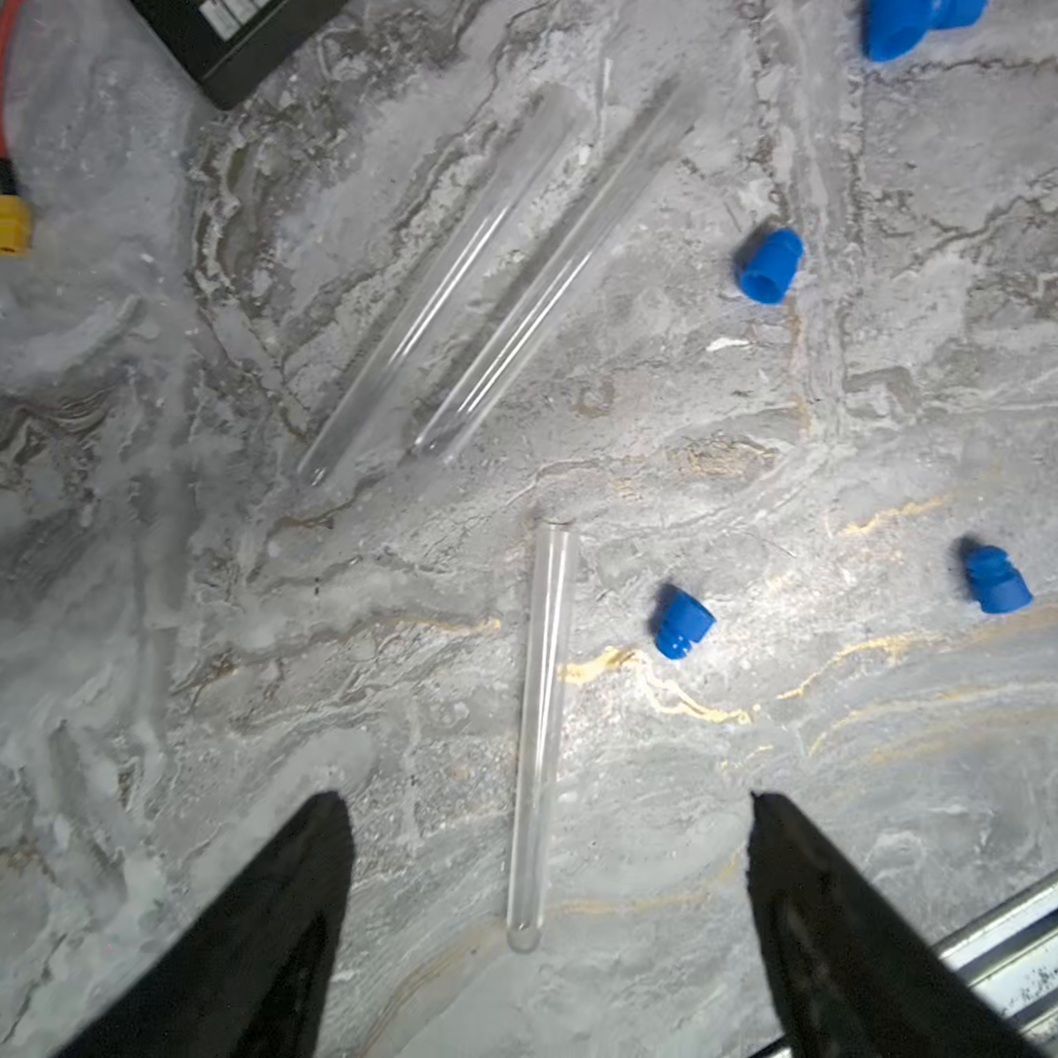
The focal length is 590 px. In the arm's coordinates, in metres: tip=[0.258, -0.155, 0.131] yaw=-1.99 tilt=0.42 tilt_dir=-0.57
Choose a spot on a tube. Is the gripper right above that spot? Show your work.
Tube: at (555, 548)
Spot straight below the gripper: (531, 626)
Offset right in the image ≈ 0.009 m
Offset up in the image ≈ 0.027 m
Image right, in the arm's axes = (cos(yaw), sin(yaw)) = (cos(-1.99), sin(-1.99)) = (-0.407, -0.913)
Image up, in the arm's axes = (-sin(yaw), cos(yaw)) = (0.913, -0.407)
Move = offset right × image right + offset up × image up = 0.009 × (-0.407, -0.913) + 0.027 × (0.913, -0.407) = (0.021, -0.019) m
Target = tip + move = (0.258, -0.155) + (0.021, -0.019) = (0.279, -0.174) m
Distance to move = √(0.021² + (-0.019)²) = 0.028 m
Lined up (within 0.02 m)? 0.028 ≥ 0.02, so no
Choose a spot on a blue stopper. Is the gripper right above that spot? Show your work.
Blue stopper: at (766, 277)
Spot straight below the gripper: (531, 626)
Offset right in the image ≈ 0.081 m
Offset up in the image ≈ 0.116 m
Image right, in the arm's axes = (cos(yaw), sin(yaw)) = (cos(-1.99), sin(-1.99)) = (-0.407, -0.913)
Image up, in the arm's axes = (-sin(yaw), cos(yaw)) = (0.913, -0.407)
Move = offset right × image right + offset up × image up = 0.081 × (-0.407, -0.913) + 0.116 × (0.913, -0.407) = (0.073, -0.121) m
Target = tip + move = (0.258, -0.155) + (0.073, -0.121) = (0.331, -0.276) m
Distance to move = √(0.073² + (-0.121)²) = 0.141 m
Lined up (within 0.02 m)? 0.141 ≥ 0.02, so no
